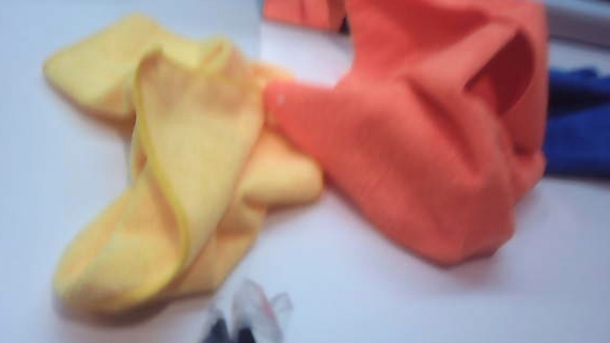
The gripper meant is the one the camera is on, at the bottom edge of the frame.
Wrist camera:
Input: Which is nearer the fingertip pads, the yellow cloth at (209, 169) or the blue cloth at (578, 126)? Reply in plain English.
Output: Of the yellow cloth at (209, 169) and the blue cloth at (578, 126), the one closer to the gripper's fingertips is the yellow cloth.
